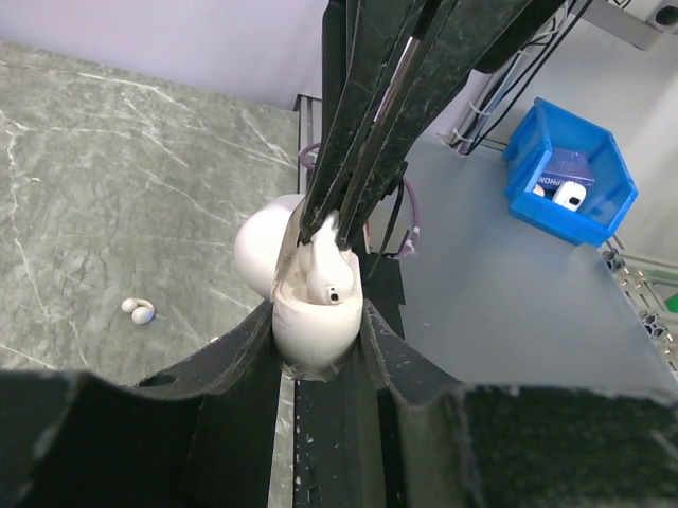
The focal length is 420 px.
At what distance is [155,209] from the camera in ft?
1.48

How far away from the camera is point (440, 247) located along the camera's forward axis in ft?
1.81

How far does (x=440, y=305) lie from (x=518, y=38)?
386 mm

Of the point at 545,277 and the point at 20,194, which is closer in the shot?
the point at 20,194

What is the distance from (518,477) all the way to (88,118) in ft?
2.00

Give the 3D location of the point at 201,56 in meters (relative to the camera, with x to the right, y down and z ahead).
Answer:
(-0.209, -0.307, 0.632)

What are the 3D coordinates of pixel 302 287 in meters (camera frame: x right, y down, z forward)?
(-0.009, 0.008, 0.109)

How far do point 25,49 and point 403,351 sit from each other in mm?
712

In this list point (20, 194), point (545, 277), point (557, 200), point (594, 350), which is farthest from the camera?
point (557, 200)

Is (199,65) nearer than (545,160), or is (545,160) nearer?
(545,160)

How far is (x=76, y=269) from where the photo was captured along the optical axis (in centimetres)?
37.6

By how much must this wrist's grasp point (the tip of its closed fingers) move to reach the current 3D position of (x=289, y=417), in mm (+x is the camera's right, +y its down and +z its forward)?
(-35, 118, 200)

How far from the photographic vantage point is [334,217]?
106 millimetres

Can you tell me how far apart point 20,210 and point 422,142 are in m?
0.58

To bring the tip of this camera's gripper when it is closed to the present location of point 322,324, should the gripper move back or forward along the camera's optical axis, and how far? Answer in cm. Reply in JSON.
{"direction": "back", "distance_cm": 4.8}

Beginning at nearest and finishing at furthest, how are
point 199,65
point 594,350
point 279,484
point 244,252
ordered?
point 244,252, point 279,484, point 594,350, point 199,65

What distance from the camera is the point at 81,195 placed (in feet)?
1.42

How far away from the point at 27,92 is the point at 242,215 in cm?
31.5

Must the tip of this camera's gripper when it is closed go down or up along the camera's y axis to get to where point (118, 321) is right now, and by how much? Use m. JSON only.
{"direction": "down", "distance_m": 0.038}

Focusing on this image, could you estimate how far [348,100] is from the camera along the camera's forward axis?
0.296ft

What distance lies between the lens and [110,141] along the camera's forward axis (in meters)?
0.50

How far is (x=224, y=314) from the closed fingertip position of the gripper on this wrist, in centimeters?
26.7

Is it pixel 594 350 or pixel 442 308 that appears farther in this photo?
pixel 594 350

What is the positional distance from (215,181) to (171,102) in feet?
0.56

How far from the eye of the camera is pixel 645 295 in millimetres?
628

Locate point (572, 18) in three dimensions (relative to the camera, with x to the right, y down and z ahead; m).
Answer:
(0.335, -0.340, 0.584)

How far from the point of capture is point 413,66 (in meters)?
0.09
